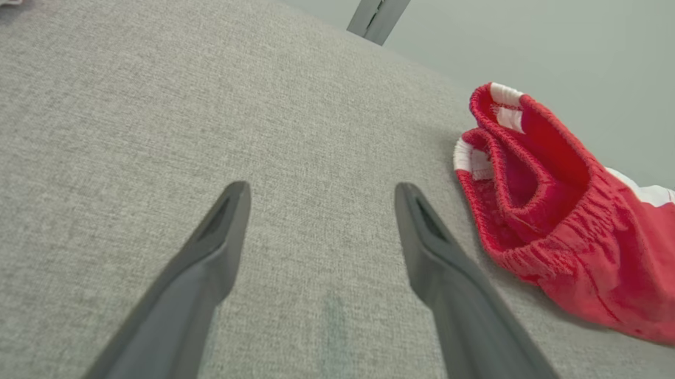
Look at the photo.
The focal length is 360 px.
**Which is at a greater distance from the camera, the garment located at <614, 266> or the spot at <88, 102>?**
the garment located at <614, 266>

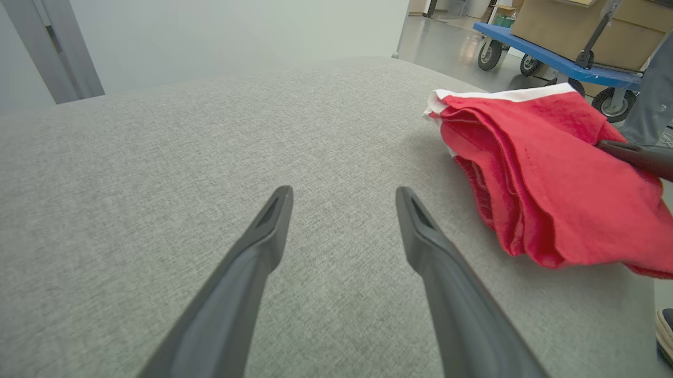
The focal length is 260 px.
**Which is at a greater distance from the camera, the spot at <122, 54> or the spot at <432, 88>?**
the spot at <122, 54>

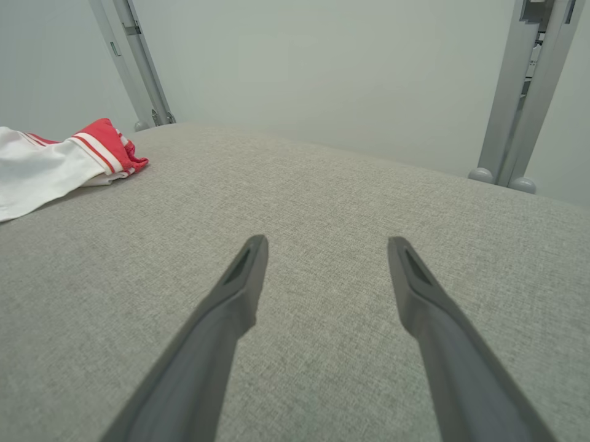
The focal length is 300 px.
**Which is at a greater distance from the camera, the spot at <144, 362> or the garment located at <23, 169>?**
the garment located at <23, 169>

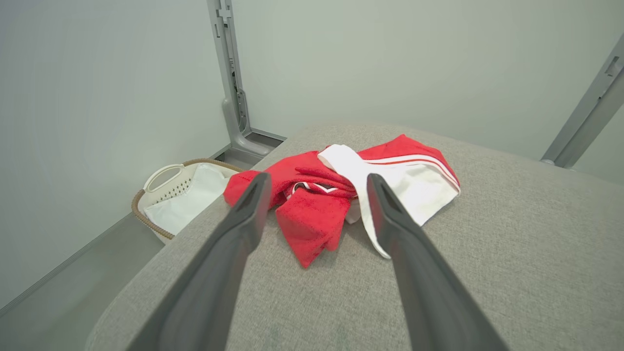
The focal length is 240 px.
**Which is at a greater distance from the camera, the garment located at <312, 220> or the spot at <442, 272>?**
the garment located at <312, 220>

